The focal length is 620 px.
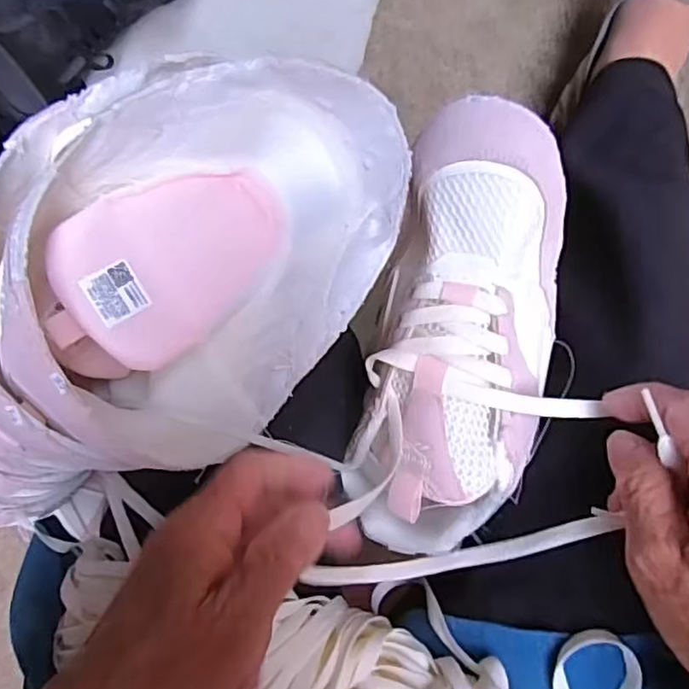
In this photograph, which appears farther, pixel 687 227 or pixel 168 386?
pixel 687 227

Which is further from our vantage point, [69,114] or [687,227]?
[687,227]

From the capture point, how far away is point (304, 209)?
31.3 centimetres

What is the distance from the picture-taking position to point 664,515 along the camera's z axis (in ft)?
0.81

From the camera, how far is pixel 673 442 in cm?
25.5

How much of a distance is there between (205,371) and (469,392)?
137 millimetres

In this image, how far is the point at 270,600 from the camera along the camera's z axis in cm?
22.0

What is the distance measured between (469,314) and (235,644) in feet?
0.57

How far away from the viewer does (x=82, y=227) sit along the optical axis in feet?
0.91

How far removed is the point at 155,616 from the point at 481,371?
0.17m

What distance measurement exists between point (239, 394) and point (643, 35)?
1.525 ft

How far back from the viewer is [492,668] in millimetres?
297

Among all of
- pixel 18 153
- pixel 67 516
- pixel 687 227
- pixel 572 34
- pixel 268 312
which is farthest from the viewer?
pixel 572 34

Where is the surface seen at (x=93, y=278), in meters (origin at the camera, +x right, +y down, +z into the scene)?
(-0.118, -0.029, 0.277)

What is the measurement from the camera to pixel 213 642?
0.20 meters

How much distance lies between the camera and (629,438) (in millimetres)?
274

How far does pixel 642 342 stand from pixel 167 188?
0.843 feet

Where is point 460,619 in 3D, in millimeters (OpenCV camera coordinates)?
(58, 146, 323)

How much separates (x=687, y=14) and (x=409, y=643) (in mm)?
536

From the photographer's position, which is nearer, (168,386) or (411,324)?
(411,324)

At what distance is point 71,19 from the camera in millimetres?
575

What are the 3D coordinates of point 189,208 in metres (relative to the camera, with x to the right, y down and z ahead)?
(-0.079, -0.066, 0.302)

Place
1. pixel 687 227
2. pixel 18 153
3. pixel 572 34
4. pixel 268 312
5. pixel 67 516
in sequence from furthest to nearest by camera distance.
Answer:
pixel 572 34
pixel 67 516
pixel 687 227
pixel 268 312
pixel 18 153
